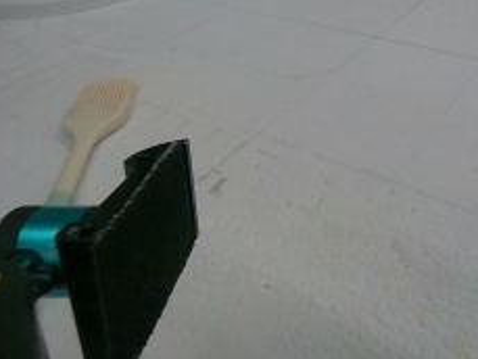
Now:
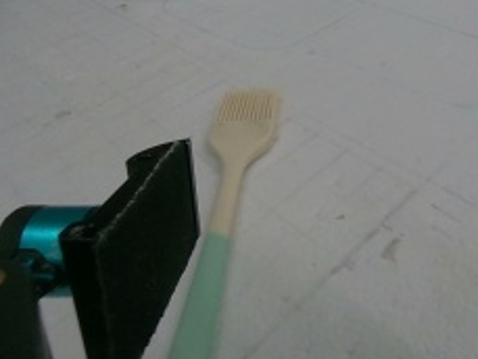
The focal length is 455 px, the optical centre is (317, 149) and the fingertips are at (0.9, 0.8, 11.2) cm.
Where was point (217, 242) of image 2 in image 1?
[59, 198]
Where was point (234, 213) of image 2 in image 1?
[80, 177]
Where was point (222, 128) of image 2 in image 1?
[78, 114]
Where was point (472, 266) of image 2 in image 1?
[285, 190]
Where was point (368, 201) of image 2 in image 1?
[204, 154]
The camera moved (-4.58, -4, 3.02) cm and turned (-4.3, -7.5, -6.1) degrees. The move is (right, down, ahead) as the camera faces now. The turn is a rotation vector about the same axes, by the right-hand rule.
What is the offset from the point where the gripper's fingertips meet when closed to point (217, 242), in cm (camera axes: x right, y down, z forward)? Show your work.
Same point in image 1: (59, 198)
Lens distortion: small
Without the rotation = (59, 198) rotated by (4.3, 7.5, 6.1) degrees = (132, 139)
Parallax in y = 139 - 242 = -103 px
Pixels from centre = 139 - 149 = -10 px
Depth = (focal length * move down - pixels from centre * move ahead) / parallax = (455 * (-4) - (-10) * 3.02) / (-103) = (-1820 - (-30.2)) / (-103) = -1789.8 / (-103) = 17.4 cm
Right of the camera = (x - centre x) * depth / focal length = (217 - 317) * 17.4 / 455 = -3.8 cm
Down from the camera = (y - centre y) * depth / focal length = (242 - 149) * 17.4 / 455 = 3.6 cm
Offset = (right, down, depth) - fingertips = (-3.8, 3.6, 17.4) - (0.9, 0.8, 11.2) = (-4.7, 2.8, 6.2) cm
Would closing now pinch that exact spot? no
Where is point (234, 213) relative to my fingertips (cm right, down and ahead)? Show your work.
Same point in image 1: (80, 177)
Lens distortion: small
Without the rotation = (80, 177) rotated by (4.3, 7.5, 6.1) degrees = (151, 121)
Parallax in y = 121 - 213 = -92 px
Pixels from centre = 121 - 149 = -28 px
Depth = (focal length * move down - pixels from centre * move ahead) / parallax = (455 * (-4) - (-28) * 3.02) / (-92) = (-1820 - (-84.56)) / (-92) = -1735.44 / (-92) = 18.9 cm
Right of the camera = (x - centre x) * depth / focal length = (234 - 317) * 18.9 / 455 = -3.4 cm
Down from the camera = (y - centre y) * depth / focal length = (213 - 149) * 18.9 / 455 = 2.7 cm
Offset = (right, down, depth) - fingertips = (-3.4, 2.7, 18.9) - (0.9, 0.8, 11.2) = (-4.3, 1.9, 7.7) cm
Would closing now pinch that exact spot? no
